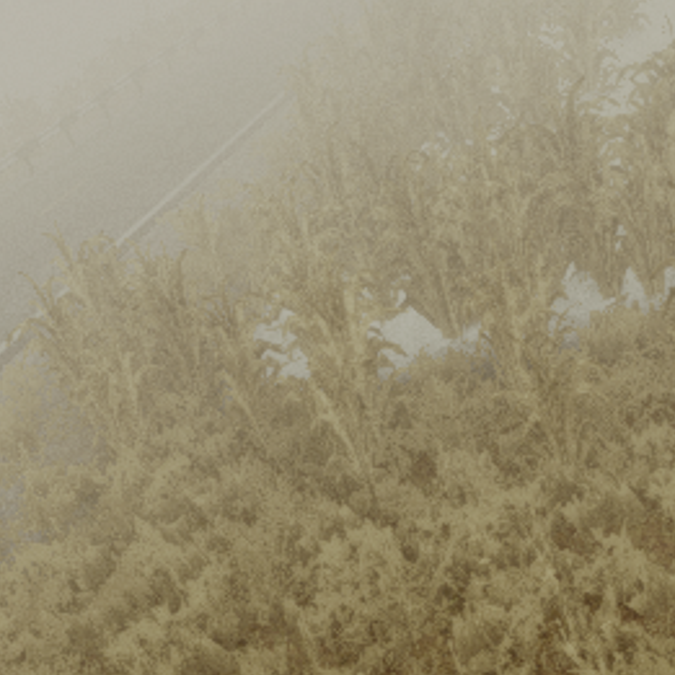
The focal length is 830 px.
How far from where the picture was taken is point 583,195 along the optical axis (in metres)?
9.07

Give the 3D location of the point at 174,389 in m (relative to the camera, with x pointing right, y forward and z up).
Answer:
(-1.90, 9.37, -0.60)

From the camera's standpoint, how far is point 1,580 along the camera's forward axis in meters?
6.61

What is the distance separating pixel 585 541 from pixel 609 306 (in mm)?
3365

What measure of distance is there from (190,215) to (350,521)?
5357 mm

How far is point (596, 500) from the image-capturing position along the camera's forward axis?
20.1 feet

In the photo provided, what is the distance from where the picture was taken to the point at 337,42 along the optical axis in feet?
53.5

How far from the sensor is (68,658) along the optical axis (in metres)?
5.78

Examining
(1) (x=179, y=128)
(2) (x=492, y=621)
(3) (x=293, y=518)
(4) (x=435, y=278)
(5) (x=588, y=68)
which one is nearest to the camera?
(2) (x=492, y=621)

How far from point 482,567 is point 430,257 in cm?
357

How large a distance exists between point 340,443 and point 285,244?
7.52 feet

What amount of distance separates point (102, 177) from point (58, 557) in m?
13.0

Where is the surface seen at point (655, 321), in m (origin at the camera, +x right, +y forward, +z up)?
(2.51, 7.66, 0.11)

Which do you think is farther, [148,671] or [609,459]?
[609,459]

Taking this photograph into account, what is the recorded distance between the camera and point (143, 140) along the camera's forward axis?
19872 mm

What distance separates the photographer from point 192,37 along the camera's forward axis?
29338mm

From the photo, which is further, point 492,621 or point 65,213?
point 65,213

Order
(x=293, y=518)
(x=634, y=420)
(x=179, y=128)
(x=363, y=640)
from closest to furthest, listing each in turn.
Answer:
(x=363, y=640)
(x=293, y=518)
(x=634, y=420)
(x=179, y=128)

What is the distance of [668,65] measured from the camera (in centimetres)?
968

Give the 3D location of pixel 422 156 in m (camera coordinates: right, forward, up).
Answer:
(0.87, 10.06, 2.06)

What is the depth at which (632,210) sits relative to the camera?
8.32m

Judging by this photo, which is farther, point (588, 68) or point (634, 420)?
point (588, 68)

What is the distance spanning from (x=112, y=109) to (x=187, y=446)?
22131 millimetres
